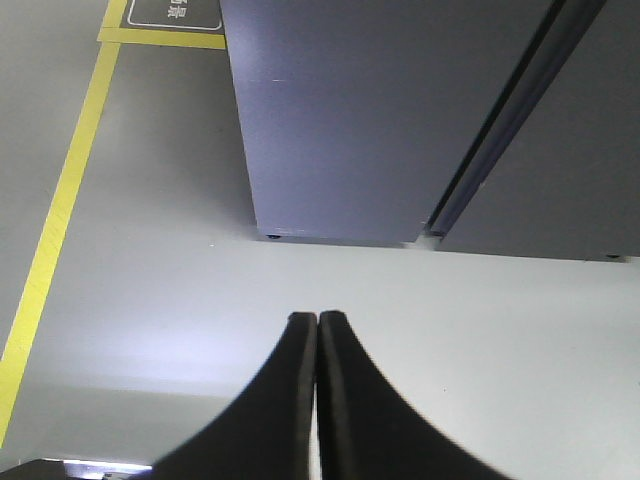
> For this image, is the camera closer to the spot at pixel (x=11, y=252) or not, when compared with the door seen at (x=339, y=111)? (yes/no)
no
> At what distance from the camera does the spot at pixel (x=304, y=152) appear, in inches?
That's 31.3 in.
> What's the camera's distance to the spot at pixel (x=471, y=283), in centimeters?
109.6 cm, roughly.
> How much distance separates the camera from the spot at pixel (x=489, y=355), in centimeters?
I'd estimate 104.1 cm.
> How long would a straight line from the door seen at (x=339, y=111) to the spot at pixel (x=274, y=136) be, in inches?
The distance is about 4.6 in.
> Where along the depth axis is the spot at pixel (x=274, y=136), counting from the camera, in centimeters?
It's about 75.9 cm away.
